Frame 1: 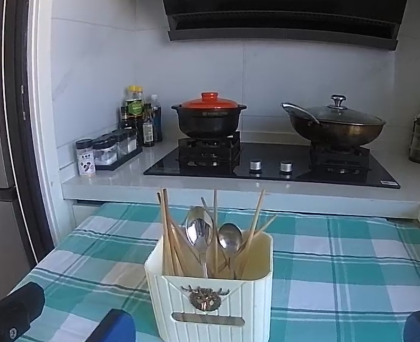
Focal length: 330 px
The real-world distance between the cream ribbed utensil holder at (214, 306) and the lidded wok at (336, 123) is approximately 68.2 centimeters.
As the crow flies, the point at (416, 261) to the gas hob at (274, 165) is 52.3 centimeters.
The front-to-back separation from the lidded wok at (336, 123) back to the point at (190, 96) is 49.2 centimeters.
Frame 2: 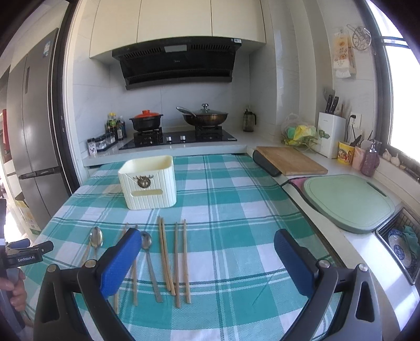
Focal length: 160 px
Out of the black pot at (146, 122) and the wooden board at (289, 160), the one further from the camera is the black pot.
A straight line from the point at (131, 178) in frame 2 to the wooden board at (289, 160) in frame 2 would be 58.3 centimeters long.
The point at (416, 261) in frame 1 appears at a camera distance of 55.6 centimeters.
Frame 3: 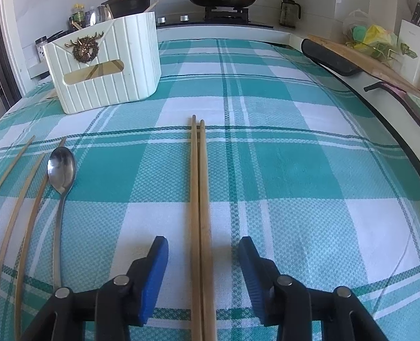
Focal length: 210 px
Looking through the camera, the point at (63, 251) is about 11.3 centimeters away.
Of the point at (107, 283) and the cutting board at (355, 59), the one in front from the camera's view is the point at (107, 283).
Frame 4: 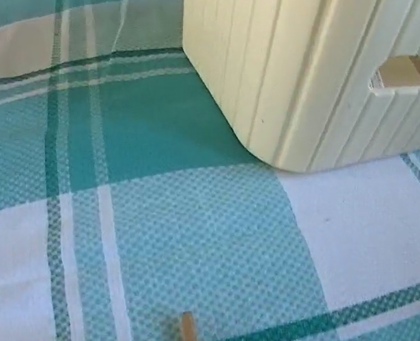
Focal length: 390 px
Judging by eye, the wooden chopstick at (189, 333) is 12.2 centimeters from the camera.
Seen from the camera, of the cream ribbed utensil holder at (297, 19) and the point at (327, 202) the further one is the point at (327, 202).
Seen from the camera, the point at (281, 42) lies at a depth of 12.9 centimeters.
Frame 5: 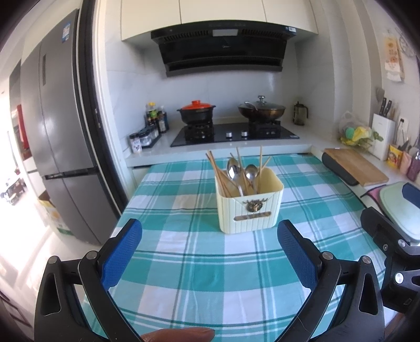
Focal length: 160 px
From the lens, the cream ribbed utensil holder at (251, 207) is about 36.0 centimeters away.
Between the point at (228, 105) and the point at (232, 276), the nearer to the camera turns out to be the point at (232, 276).
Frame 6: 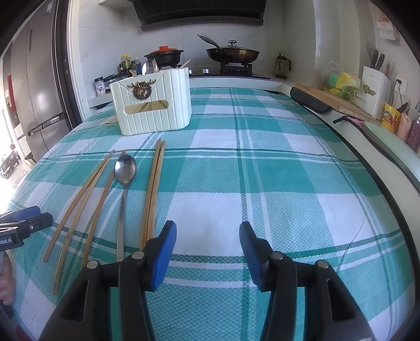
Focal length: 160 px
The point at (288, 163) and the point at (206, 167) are 12.5 centimeters apart.
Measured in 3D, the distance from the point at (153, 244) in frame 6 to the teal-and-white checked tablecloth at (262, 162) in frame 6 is 18.8 centimeters.
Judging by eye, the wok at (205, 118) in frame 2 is 96.3 centimeters from the camera.
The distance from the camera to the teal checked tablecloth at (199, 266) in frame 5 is 33.2 centimeters.
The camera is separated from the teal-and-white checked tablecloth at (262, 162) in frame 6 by 22.3 centimeters.
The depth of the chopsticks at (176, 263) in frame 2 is 29.8 centimeters.
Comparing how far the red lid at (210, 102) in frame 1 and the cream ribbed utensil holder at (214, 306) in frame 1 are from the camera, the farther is the red lid.
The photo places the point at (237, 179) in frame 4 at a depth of 16.5 centimeters.
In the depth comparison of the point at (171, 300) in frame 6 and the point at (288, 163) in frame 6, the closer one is the point at (171, 300) in frame 6.
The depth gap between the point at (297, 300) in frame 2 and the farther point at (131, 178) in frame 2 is 21.6 centimeters.
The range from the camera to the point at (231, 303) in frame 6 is 9.5 centimeters.
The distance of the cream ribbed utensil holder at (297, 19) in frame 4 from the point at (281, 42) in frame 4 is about 1.2 centimeters.
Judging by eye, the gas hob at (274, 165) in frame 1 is 98.5 centimeters from the camera.
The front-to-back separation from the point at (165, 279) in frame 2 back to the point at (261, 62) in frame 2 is 65.6 centimeters.
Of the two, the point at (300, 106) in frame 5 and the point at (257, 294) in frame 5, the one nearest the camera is the point at (257, 294) in frame 5.
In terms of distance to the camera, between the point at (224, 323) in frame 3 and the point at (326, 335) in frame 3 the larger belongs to the point at (224, 323) in frame 3.
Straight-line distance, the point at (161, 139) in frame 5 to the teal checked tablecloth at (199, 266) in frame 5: 87.8 centimeters.
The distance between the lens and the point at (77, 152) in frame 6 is 28.9 centimeters.
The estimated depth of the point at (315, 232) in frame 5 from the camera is 36.0 centimeters.
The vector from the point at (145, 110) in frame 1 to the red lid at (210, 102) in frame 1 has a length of 36.6 centimeters.
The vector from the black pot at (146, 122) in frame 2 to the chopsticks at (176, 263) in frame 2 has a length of 95.8 centimeters.
